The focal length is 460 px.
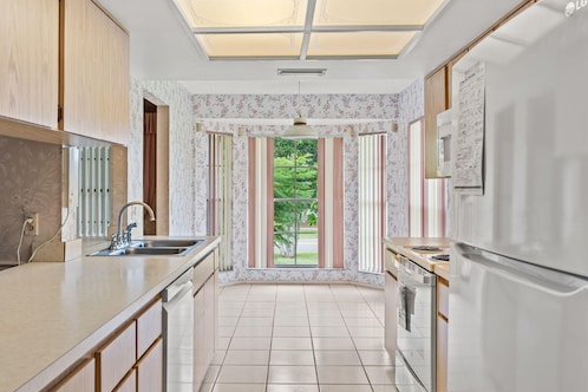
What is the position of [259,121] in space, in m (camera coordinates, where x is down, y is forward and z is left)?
(-1.05, 6.40, 0.49)

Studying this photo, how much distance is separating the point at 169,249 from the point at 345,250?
156 inches

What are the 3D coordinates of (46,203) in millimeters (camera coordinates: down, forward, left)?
(41, 2398, 1315)

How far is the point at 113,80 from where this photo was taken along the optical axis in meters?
2.47

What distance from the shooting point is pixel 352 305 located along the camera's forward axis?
5412 millimetres

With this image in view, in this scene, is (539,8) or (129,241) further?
(129,241)

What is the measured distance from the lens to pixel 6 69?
1.52m

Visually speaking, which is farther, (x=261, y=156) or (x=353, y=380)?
(x=261, y=156)

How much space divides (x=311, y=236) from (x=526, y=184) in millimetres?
6210

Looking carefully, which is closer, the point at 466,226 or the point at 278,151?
the point at 466,226

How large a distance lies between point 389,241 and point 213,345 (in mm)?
1534

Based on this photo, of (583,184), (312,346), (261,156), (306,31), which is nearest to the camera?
(583,184)

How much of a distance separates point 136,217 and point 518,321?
11.2 ft

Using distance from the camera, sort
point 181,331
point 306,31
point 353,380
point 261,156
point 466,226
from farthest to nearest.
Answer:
1. point 261,156
2. point 353,380
3. point 306,31
4. point 181,331
5. point 466,226

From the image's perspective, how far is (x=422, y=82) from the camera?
518 centimetres

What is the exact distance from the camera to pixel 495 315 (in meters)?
1.22

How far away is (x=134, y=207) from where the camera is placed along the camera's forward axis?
3893 millimetres

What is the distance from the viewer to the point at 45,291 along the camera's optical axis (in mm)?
1684

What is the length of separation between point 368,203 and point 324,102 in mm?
1538

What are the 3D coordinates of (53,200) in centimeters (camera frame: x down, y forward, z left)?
(2, 241, 128)

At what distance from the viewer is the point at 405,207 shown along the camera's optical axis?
5.83m

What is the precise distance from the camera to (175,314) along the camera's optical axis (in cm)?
213

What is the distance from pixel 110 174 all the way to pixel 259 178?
3.51m
